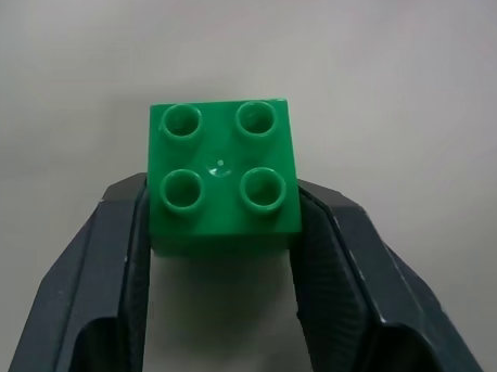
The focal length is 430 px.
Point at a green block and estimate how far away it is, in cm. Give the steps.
Position in the image: (224, 192)
Edges: (220, 102), (226, 253)
Size in the image = √((226 - 220)² + (253 - 102)²) = 151 px
Physical size ≈ 3.3 cm
Depth = focal length · physical size / size in the image = 430 · 3.3 / 151 = 9.4 cm
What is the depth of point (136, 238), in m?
0.07
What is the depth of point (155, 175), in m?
0.09
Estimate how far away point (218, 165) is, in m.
0.09
